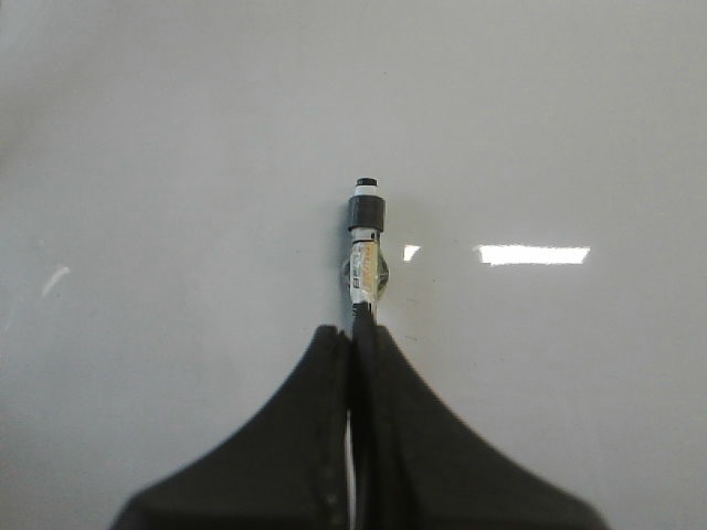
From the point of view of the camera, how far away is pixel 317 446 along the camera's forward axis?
0.239ft

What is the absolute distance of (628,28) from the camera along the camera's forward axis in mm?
380

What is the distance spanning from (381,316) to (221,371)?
11.2 centimetres

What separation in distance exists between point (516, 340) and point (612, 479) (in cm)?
10.3

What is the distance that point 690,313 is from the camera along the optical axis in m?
0.354

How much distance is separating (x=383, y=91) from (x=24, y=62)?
9.93 inches

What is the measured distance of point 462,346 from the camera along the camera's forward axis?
14.07 inches

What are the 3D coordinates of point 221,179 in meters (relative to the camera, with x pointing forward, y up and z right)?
(0.372, 0.042, -0.091)

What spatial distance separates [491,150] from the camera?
37.1cm

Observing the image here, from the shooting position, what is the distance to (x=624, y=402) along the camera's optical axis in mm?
350

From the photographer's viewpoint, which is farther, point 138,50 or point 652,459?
point 138,50

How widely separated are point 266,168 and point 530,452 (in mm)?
254

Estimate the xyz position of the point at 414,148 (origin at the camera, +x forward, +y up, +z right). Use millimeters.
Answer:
(372, 63, 42)

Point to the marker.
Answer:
(365,236)

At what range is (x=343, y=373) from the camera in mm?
103

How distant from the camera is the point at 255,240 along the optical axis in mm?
367
